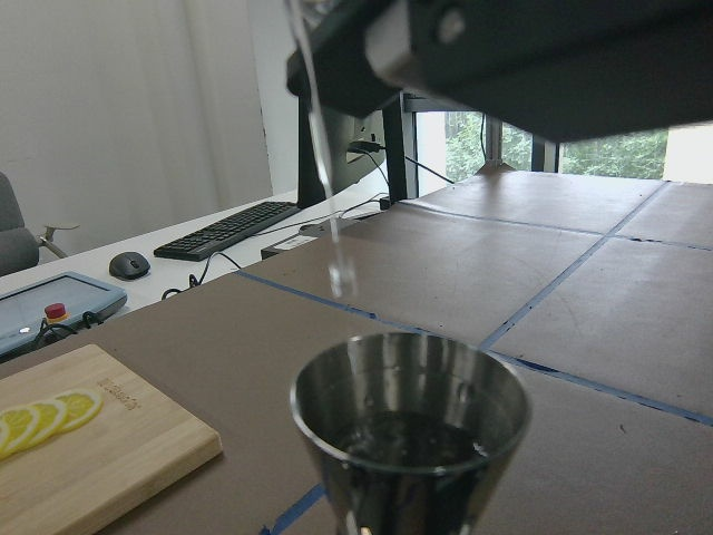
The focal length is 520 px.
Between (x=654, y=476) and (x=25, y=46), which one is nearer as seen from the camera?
(x=654, y=476)

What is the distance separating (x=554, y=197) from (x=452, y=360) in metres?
0.88

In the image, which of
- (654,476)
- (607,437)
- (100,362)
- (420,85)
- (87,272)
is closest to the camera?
(420,85)

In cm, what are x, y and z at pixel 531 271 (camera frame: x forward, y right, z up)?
(68.0, 22.9, -0.1)

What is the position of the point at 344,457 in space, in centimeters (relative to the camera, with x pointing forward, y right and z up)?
(16.7, -0.4, -6.0)

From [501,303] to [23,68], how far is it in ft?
7.73

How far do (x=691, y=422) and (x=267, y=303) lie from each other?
0.45m

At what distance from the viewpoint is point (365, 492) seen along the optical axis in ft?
0.55

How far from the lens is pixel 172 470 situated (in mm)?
365

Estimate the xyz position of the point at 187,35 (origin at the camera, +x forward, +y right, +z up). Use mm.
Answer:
(2334, -765, 1062)

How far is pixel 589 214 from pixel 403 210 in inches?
13.10

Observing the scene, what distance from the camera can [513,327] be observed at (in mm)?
544

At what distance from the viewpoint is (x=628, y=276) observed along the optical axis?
25.13 inches

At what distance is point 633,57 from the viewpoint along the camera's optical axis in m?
0.07

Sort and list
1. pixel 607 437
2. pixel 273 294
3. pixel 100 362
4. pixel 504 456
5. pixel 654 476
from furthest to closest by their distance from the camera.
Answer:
pixel 273 294
pixel 100 362
pixel 607 437
pixel 654 476
pixel 504 456

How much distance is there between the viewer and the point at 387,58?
0.359 ft

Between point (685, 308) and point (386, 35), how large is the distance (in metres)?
0.57

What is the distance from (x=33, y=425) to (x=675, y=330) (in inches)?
22.78

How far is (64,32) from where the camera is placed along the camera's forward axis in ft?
7.31

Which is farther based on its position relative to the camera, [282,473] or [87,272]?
[87,272]

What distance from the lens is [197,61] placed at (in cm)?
235.7

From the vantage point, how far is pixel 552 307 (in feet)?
1.90

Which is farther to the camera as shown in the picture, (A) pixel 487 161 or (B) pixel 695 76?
(A) pixel 487 161
